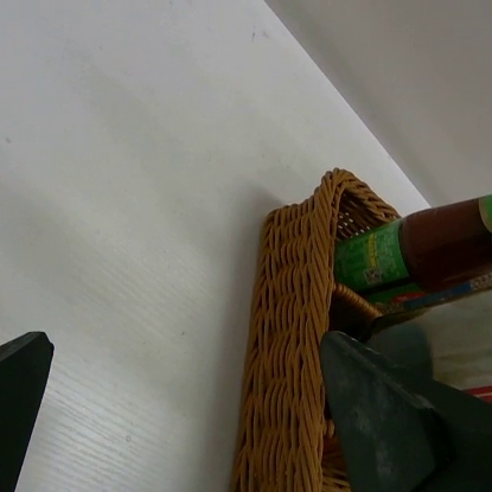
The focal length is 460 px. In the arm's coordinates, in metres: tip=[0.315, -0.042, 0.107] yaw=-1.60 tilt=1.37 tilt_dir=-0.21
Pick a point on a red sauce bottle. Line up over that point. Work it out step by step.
Red sauce bottle: pixel (455, 232)
Going straight down, the gripper lands at: (56, 389)
Gap right in the picture ≈ 0.169 m
Gap up in the picture ≈ 0.091 m
Picture right, in the arm's axes = (cos(yaw), sin(yaw)) = (cos(-1.60), sin(-1.60)) = (-0.029, -1.000)
Picture up, in the arm's axes = (-sin(yaw), cos(yaw)) = (1.000, -0.029)
Move = gap right × picture right + gap up × picture up = 0.169 × (-0.029, -1.000) + 0.091 × (1.000, -0.029) = (0.086, -0.172) m
Goal = tip + move = (0.315, -0.042) + (0.086, -0.172) = (0.401, -0.214) m
Distance to move = √(0.086² + (-0.172)²) = 0.192 m
Lined up before the move (within 0.02 m)? 0.192 ≥ 0.02, so no
